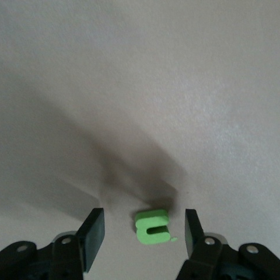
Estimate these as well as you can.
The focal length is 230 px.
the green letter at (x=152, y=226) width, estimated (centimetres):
2.4
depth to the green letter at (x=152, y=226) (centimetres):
15.7
